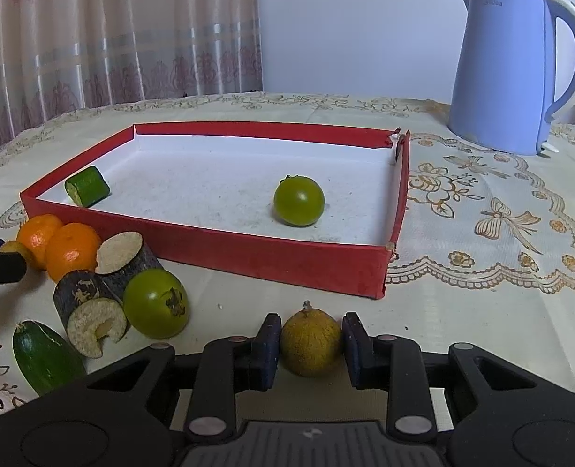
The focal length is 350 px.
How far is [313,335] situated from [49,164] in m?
0.482

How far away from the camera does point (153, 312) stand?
0.158 m

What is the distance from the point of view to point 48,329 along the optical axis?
0.130 metres

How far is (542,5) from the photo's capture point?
28.1 cm

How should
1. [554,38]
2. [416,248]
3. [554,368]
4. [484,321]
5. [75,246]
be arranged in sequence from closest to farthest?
[554,368] → [484,321] → [75,246] → [416,248] → [554,38]

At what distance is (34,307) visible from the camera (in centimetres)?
18.5

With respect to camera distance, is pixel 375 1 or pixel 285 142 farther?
pixel 375 1

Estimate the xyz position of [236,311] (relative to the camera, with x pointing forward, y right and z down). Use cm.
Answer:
(18.6, -2.8, 4.2)

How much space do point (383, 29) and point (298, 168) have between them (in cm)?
92.5

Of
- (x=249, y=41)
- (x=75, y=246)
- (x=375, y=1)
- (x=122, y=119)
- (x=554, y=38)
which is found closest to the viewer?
(x=75, y=246)

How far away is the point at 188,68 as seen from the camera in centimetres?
114.1

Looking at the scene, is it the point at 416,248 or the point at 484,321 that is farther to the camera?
the point at 416,248

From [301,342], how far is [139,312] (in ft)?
0.275

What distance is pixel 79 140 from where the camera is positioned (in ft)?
1.627

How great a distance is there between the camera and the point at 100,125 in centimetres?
55.6

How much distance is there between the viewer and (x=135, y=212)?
277 millimetres

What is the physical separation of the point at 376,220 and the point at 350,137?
0.378ft

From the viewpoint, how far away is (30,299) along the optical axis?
0.192m

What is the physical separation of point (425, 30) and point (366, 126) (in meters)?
0.717

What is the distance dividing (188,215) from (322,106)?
1.211 feet

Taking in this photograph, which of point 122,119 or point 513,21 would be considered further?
point 122,119

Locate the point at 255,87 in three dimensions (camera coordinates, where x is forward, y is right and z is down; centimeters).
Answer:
(137.3, -14.0, -60.8)

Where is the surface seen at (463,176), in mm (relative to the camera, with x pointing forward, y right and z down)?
(318, 176, -58)
